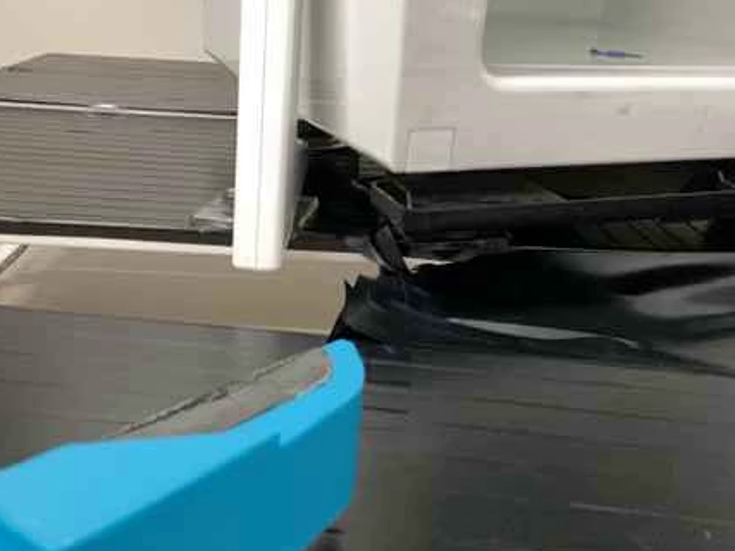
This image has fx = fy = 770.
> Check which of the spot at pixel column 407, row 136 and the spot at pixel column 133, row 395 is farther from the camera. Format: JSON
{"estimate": "spot at pixel column 407, row 136"}
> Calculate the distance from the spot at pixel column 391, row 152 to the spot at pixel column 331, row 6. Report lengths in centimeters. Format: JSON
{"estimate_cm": 7.2}
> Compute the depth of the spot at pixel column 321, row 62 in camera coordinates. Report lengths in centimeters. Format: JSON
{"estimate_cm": 33.5}
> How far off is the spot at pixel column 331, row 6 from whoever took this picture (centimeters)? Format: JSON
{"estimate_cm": 31.7}
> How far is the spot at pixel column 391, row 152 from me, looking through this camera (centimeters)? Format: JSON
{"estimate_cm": 29.5}
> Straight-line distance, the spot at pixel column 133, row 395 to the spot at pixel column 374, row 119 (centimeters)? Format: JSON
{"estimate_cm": 14.0}
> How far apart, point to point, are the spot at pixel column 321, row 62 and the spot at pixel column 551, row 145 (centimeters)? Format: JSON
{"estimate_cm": 10.5}
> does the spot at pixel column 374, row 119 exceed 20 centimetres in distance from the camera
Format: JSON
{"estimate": true}
